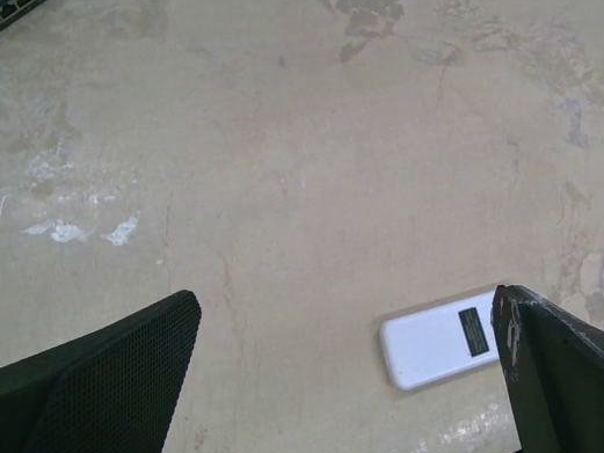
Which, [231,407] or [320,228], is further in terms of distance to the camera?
[320,228]

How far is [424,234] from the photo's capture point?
418mm

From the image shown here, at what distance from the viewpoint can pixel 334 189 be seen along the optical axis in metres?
0.416

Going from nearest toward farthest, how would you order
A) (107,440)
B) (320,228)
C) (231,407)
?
1. (107,440)
2. (231,407)
3. (320,228)

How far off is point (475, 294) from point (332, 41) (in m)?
0.261

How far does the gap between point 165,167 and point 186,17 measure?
135 millimetres

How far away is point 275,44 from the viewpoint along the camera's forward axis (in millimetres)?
440

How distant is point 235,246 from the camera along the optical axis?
394mm

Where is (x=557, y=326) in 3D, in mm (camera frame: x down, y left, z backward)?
(22, -56, -103)

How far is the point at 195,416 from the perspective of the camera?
1.189ft

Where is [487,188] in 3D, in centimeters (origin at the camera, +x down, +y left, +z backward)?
(-3.5, -17.0, -43.7)

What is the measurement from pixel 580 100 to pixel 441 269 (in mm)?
248

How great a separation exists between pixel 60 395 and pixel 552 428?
0.321ft

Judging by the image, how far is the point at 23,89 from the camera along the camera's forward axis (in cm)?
40.0

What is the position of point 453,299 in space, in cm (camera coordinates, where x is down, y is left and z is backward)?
(6.2, -12.8, -40.8)

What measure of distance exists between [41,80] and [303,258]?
0.239 metres

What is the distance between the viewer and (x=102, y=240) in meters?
0.382

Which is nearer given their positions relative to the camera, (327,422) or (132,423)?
(132,423)

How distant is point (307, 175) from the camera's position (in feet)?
1.362

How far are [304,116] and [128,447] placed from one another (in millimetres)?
347

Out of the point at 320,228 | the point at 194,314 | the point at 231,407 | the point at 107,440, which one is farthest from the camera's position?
the point at 320,228

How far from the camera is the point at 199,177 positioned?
0.402 m
